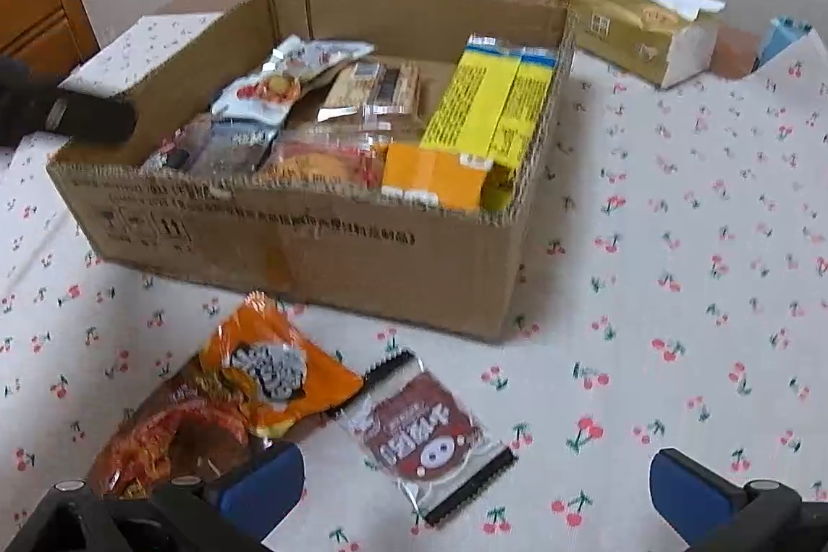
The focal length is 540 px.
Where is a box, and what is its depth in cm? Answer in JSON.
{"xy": [330, 245], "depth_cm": 21.5}
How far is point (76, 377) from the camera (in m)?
0.226
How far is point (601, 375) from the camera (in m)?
0.245
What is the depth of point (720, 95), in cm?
41.3
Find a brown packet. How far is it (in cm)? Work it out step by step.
Position in the image: (443, 457)
Endpoints: (382, 470), (460, 401)
Apparent size = sqrt((460 - 382)^2 + (470 - 401)^2) = 104 px
Physical size: about 4.5 cm
Distance from the camera = focal length * physical size / apparent size = 540 * 4.5 / 104 = 23.4 cm
